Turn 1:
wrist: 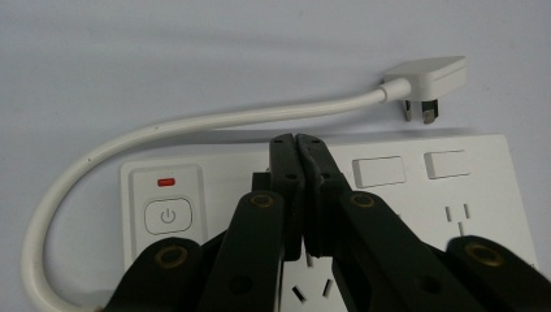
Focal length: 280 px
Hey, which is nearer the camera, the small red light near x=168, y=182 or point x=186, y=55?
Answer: the small red light near x=168, y=182
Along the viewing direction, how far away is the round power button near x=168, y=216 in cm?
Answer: about 11.4 cm
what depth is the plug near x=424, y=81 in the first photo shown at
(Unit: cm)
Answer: about 15.1 cm
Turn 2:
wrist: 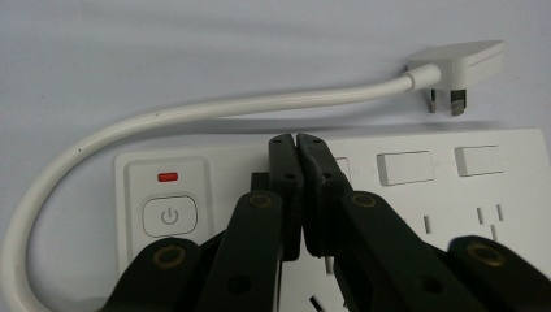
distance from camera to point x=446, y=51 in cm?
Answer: about 15.3 cm
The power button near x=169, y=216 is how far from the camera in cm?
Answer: about 9.9 cm
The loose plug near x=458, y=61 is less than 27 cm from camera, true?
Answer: yes
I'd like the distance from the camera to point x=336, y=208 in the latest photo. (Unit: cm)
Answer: about 7.7 cm
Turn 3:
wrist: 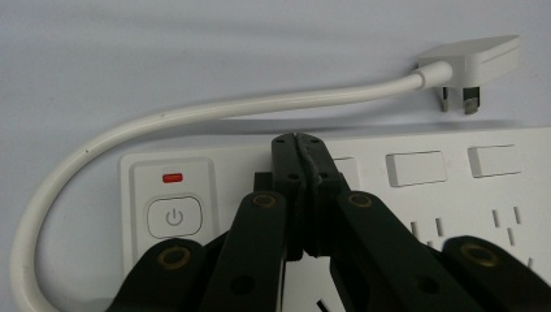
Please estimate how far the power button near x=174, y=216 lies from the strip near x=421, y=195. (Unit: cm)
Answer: about 10.2 cm
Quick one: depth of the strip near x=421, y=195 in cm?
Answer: about 12.2 cm
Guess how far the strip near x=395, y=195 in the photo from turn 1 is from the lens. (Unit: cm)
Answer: about 14.3 cm
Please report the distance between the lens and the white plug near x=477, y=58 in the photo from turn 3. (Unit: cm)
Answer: about 12.8 cm
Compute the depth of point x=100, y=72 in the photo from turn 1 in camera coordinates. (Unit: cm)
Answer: about 14.3 cm
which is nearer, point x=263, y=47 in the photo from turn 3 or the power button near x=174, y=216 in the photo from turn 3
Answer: the power button near x=174, y=216 in the photo from turn 3
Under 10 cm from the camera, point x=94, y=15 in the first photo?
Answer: no
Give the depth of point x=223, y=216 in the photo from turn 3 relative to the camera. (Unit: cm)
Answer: about 10.3 cm
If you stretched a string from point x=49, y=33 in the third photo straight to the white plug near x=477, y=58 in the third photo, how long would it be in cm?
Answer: about 19.3 cm
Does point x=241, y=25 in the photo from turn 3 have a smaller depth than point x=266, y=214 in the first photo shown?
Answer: no
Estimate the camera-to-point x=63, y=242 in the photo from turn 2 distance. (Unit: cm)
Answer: about 11.2 cm
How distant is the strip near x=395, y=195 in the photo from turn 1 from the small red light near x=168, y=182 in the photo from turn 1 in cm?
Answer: about 10.9 cm
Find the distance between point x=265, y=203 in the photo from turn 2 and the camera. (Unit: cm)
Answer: about 7.2 cm
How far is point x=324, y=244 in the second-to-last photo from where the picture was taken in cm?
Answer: about 8.0 cm
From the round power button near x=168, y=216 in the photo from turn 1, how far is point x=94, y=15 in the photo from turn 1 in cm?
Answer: about 11.7 cm
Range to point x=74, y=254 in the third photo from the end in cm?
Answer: about 12.6 cm
